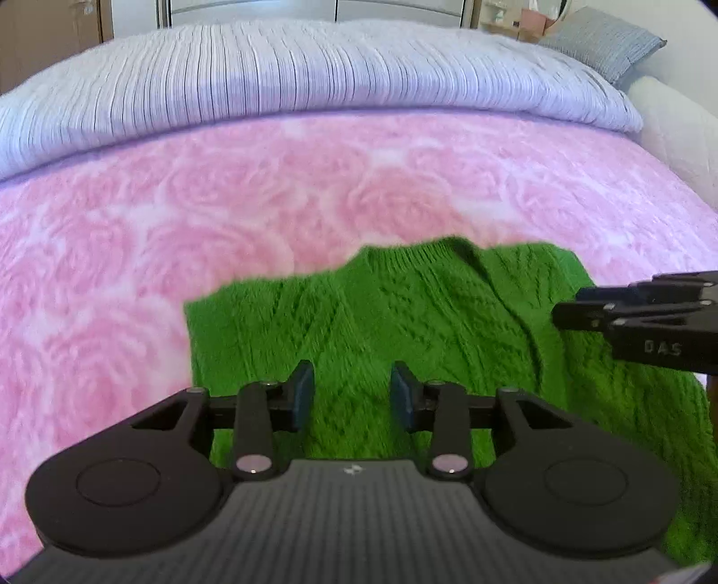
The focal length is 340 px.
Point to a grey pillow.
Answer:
(601, 40)

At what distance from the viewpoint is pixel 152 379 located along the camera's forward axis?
0.16 m

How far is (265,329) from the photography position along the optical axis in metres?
0.18

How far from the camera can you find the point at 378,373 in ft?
0.57

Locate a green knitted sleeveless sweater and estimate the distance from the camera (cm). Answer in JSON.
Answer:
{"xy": [404, 324], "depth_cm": 19.8}

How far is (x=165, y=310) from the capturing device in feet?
0.65

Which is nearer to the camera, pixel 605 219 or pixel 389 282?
pixel 389 282

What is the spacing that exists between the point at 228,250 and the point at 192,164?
0.16 meters

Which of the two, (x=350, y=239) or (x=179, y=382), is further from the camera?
(x=350, y=239)

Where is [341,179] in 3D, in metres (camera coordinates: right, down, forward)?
(-0.013, -0.107, 0.317)

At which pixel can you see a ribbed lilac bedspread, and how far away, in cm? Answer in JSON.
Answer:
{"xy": [313, 76], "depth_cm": 41.0}

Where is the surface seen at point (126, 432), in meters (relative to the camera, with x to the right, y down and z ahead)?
(-0.054, 0.034, 0.061)

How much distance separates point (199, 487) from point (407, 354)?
0.15 m

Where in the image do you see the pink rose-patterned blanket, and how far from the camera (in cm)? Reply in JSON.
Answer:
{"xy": [134, 251], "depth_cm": 23.1}

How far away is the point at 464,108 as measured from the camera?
21.19 inches

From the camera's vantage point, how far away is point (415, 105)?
494 mm

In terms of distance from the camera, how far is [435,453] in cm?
6.5

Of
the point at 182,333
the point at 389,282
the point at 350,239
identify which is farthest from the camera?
the point at 350,239

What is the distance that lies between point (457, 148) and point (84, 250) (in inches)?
17.40

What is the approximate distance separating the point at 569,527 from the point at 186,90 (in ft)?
1.71

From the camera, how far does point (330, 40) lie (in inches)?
17.26
